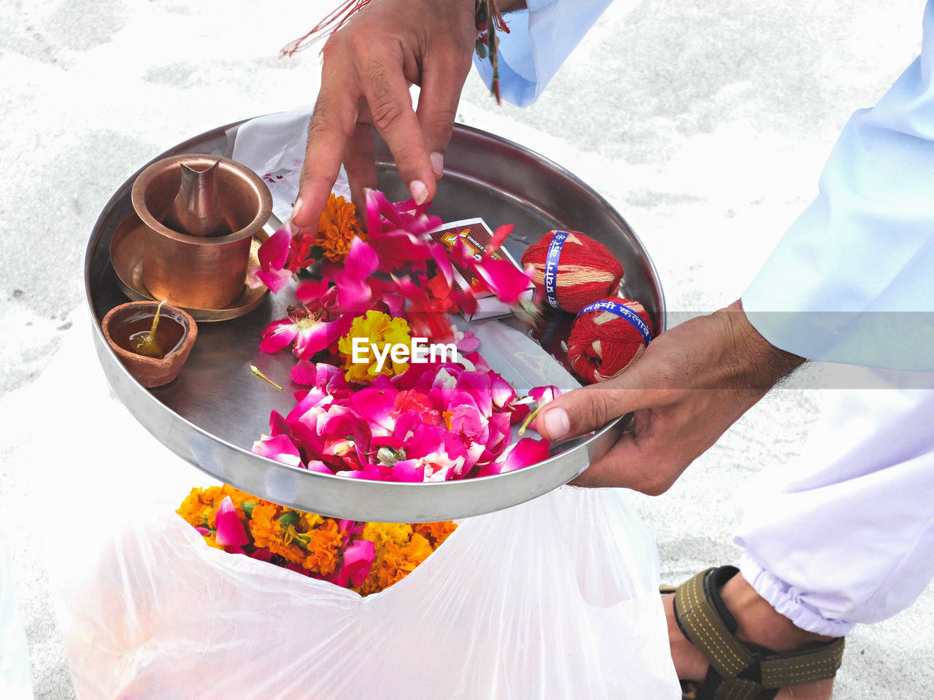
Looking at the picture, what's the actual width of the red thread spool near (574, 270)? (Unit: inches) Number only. 2.0
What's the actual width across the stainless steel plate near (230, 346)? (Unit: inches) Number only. 10.3
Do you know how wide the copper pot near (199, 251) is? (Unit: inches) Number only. 3.0
